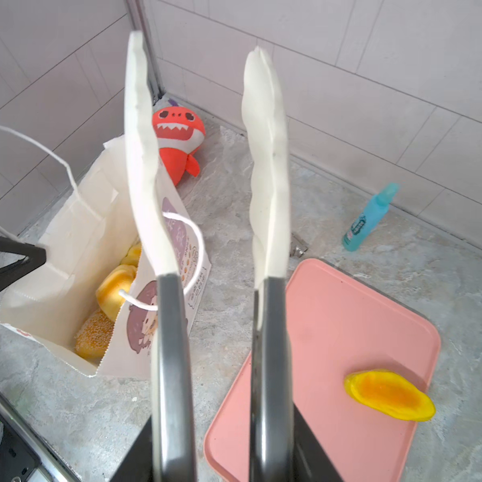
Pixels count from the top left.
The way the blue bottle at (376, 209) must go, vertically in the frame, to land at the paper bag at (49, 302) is down.
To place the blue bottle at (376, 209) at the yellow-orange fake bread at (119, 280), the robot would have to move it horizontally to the left in the image.
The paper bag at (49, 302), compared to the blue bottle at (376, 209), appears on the left side in the image.
